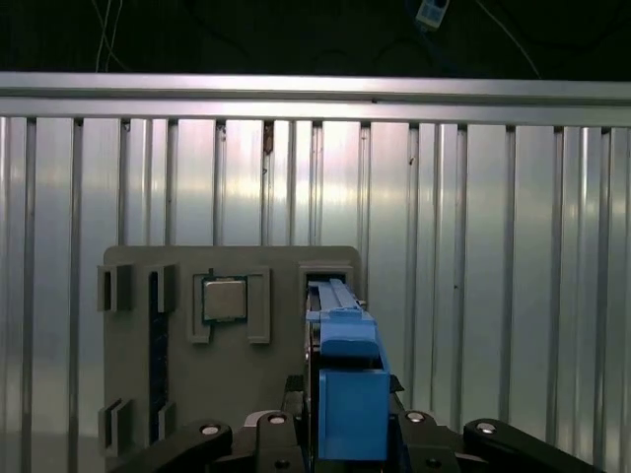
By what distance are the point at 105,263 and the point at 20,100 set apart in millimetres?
158

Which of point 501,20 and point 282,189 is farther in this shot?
point 501,20

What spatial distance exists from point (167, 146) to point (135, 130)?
0.030 metres

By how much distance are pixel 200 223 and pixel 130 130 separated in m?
0.099

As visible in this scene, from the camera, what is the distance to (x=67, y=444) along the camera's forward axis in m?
0.325

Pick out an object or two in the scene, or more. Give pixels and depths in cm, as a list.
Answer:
- disk (347,366): 11.9 cm
- stand (246,395): 31.5 cm
- small square chip (224,299): 30.5 cm

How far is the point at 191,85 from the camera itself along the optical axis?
1.059 feet

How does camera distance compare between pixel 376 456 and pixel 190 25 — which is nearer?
pixel 376 456

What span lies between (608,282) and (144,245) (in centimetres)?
38.4

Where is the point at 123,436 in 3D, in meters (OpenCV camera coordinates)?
(-0.149, 0.154, 0.305)

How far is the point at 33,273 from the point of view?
32.6 centimetres

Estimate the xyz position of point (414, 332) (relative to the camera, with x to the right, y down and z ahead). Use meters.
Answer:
(0.084, 0.076, 0.323)

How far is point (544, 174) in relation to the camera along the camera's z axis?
0.322 meters

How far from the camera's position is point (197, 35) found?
45.46 inches

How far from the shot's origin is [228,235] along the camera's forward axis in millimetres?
323

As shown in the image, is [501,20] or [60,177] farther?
[501,20]

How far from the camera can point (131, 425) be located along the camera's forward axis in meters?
0.315

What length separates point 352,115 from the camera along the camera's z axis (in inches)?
12.68
